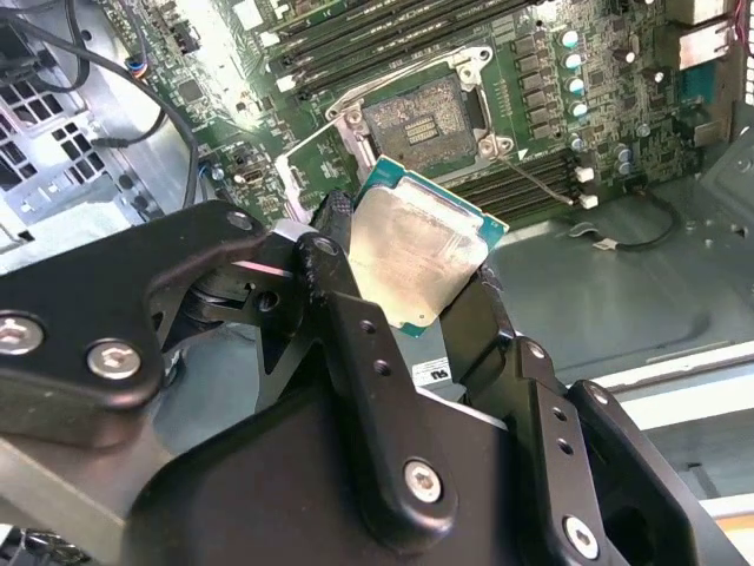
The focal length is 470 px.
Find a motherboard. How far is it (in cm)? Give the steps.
Location: (498, 99)
Endpoints: (184, 113), (709, 113)
Apparent size = 709 - 184 = 525 px
True size ≈ 30.9 cm
Depth = focal length × true size / apparent size = 470 × 30.9 / 525 = 27.7 cm
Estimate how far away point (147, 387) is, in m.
0.060
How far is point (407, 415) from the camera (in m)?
0.071
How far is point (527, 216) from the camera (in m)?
0.320
